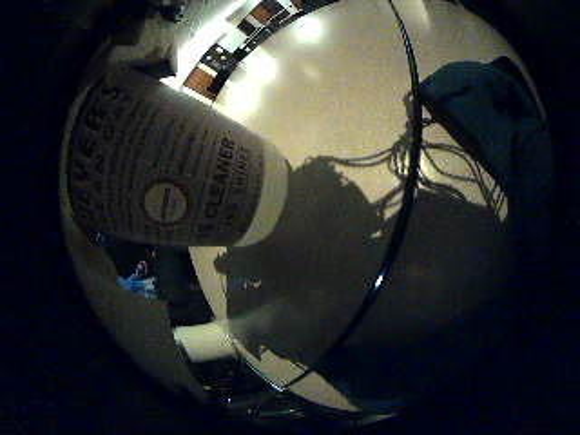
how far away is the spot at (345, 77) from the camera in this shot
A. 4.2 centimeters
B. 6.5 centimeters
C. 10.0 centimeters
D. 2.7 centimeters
C
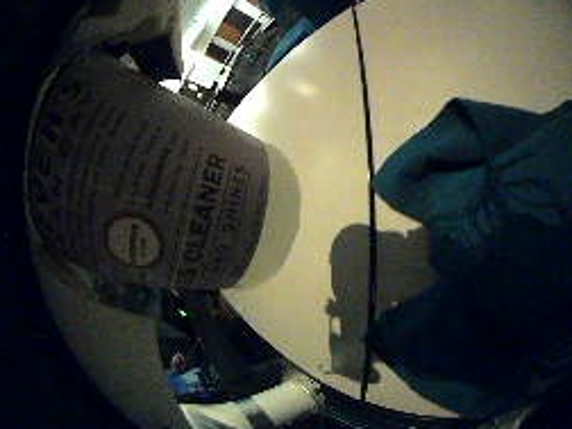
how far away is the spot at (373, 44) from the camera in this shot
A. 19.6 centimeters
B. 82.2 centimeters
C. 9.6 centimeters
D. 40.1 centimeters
A
